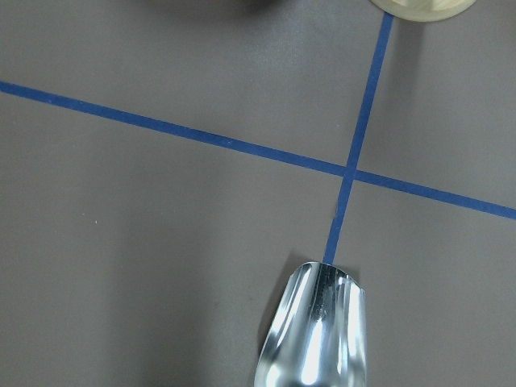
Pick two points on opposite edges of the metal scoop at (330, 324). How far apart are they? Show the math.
Real size ≈ 8.4 cm
Edge pixels: (272, 324), (364, 324)
Size in the image = 364 - 272 = 92 px
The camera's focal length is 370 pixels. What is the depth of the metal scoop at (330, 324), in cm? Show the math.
Depth = focal length × real size / size in the image = 370 × 8.4 / 92 = 33.8 cm
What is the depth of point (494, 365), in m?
0.36
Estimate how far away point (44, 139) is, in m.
0.34
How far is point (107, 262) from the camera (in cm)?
34.6
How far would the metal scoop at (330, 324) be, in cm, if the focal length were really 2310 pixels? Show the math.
Depth = focal length × real size / size in the image = 2310 × 8.4 / 92 = 210.9 cm
